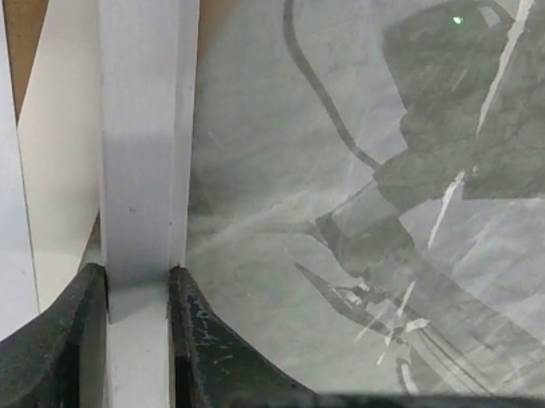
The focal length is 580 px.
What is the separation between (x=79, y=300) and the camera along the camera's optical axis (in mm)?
108

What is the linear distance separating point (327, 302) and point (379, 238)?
0.03 metres

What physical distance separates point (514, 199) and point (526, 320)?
0.06 metres

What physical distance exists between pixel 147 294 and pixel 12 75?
0.06m

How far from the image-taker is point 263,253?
17.4 cm

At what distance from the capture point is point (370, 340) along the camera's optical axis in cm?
21.3

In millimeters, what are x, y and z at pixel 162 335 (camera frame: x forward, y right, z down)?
(151, -29, 35)

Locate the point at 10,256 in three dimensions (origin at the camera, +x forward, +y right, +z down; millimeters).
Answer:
(143, -69, 14)

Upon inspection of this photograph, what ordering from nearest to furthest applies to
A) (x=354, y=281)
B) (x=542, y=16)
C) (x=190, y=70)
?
(x=190, y=70) < (x=542, y=16) < (x=354, y=281)

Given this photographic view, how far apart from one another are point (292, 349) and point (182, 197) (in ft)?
0.27

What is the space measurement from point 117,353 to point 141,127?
6.5 centimetres

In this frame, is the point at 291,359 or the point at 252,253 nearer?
the point at 252,253

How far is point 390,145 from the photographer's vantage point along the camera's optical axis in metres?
0.17

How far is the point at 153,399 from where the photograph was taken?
0.16 metres

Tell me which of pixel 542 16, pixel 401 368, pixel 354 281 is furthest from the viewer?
pixel 401 368

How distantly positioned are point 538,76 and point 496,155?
24 millimetres

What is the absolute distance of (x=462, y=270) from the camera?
207 millimetres

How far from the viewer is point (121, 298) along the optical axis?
0.464 feet

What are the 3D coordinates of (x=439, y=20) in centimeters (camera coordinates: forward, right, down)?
(15.0, 4.0, -4.5)

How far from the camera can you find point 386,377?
9.02 inches

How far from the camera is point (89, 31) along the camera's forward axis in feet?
0.39

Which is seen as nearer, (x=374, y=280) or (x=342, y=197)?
(x=342, y=197)

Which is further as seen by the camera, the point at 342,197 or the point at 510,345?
the point at 510,345
